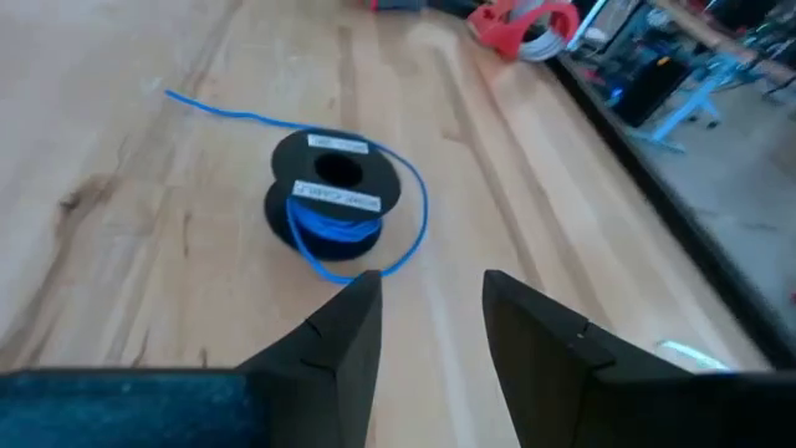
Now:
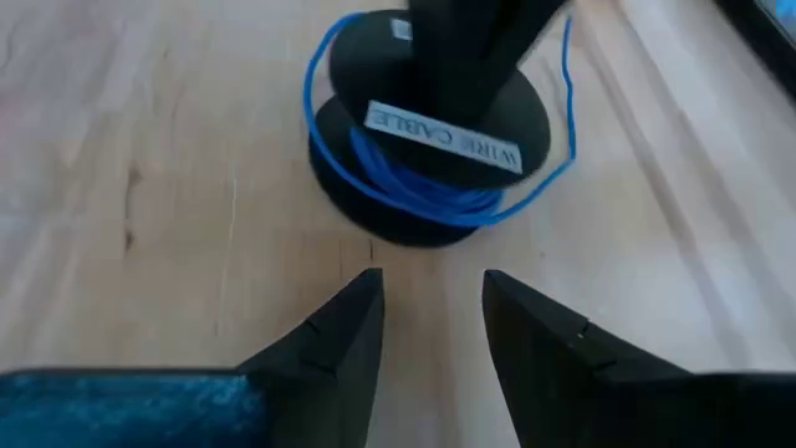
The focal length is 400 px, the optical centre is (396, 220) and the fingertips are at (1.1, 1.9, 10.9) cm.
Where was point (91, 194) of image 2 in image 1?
[166, 227]
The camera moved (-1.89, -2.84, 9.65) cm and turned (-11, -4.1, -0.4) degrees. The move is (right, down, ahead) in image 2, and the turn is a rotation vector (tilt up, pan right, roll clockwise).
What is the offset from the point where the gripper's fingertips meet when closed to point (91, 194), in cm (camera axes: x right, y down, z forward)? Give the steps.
In image 1: (166, 227)
Lens distortion: small
Corrected for the turn = (166, 227) rotated by (11, 4.1, 0.4) degrees = (200, 149)
Shift in x = 200 - 91 = 109 px
Pixels from centre = 200 - 396 = -196 px
Depth = (focal length * move right - pixels from centre * move ahead) / shift = (400 * (-1.89) - (-196) * 9.65) / 109 = (-756 - (-1891.4)) / 109 = 1135.4 / 109 = 10.4 cm
Right of the camera ≈ -8.1 cm
Down from the camera ≈ -0.7 cm
Offset = (right, down, depth) - fingertips = (-8.1, -0.7, 10.4) - (1.1, 1.9, 10.9) = (-9.2, -2.6, -0.5) cm
Is that point where the fingertips would close? no
